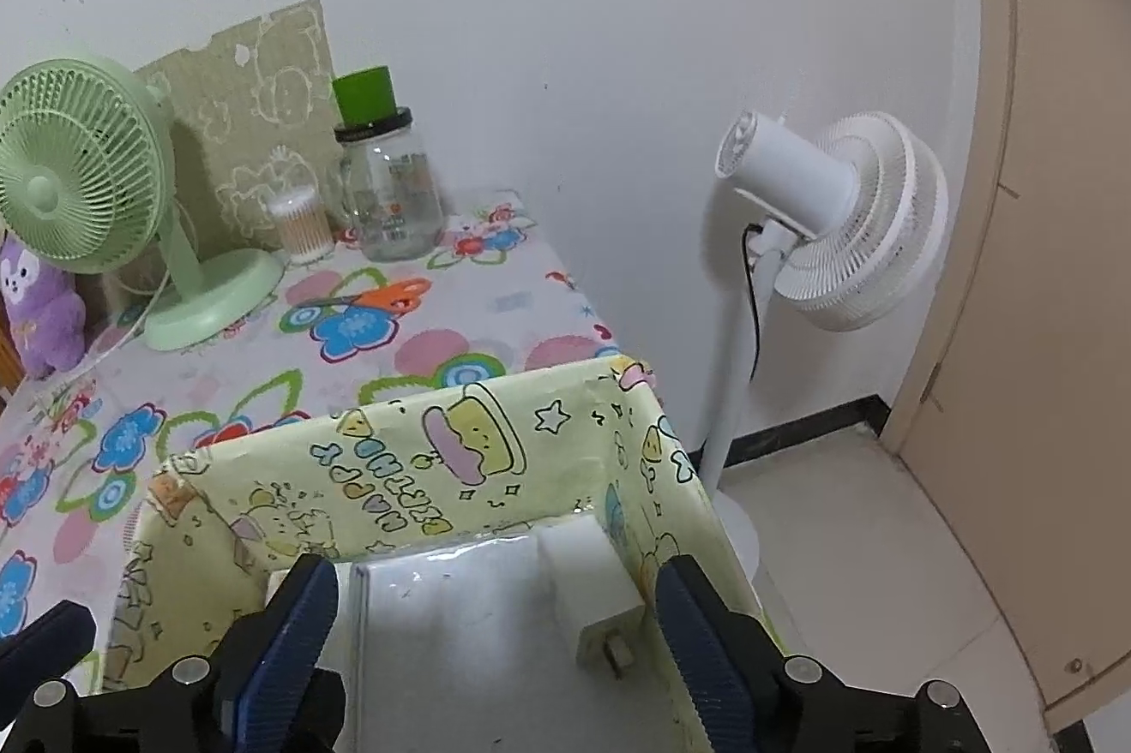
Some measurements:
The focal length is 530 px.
### Grasp planning: width of the white rectangular plastic block at column 601, row 602? Tell me briefly.
About 2.8 cm across.

### In this picture, how far from the camera is the white fan at column 849, row 235? Answer in a sentence.
The depth is 45.3 cm.

### How far does the white rectangular plastic block at column 601, row 602 lie from the point of view of this shot? Answer in a sentence.
That's 18.1 cm.

